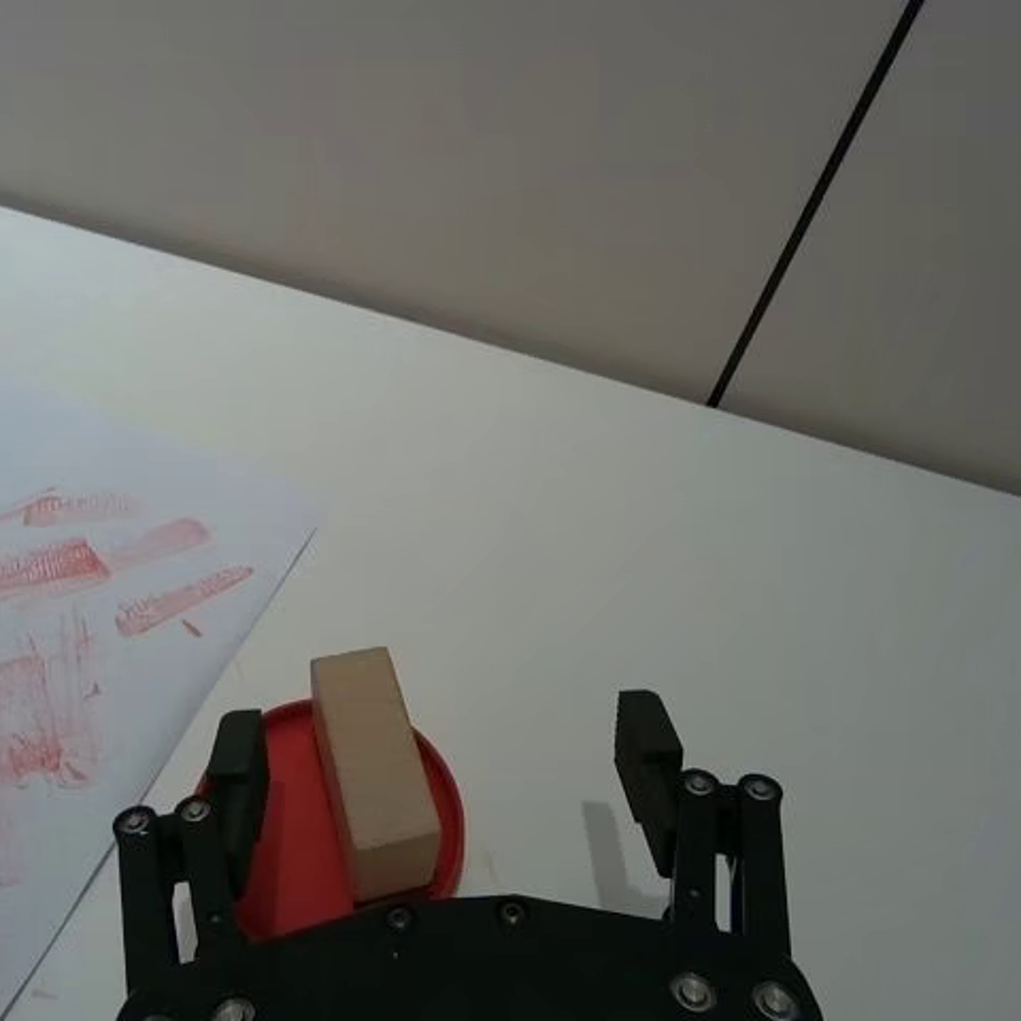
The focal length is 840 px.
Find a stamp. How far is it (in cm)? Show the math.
Position in the image: (371, 768)
Edges: (347, 653), (404, 889)
Size in the image = √((404 − 347)² + (889 − 653)²) = 243 px
Actual size ≈ 5.2 cm
Depth = focal length × actual size / size in the image = 840 × 5.2 / 243 = 18.0 cm
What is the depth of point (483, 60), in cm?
27.9
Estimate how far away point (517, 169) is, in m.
0.302
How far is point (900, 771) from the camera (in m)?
0.245
